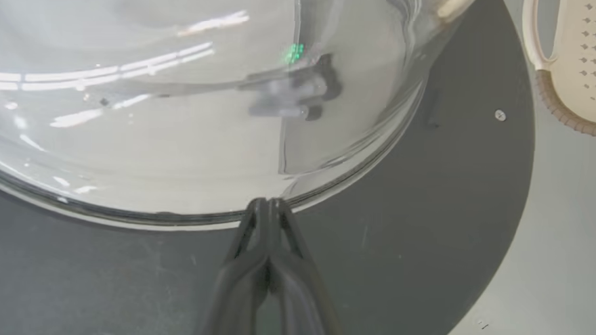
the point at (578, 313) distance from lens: 17 inches
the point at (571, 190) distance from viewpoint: 18 inches
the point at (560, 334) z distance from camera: 18 inches
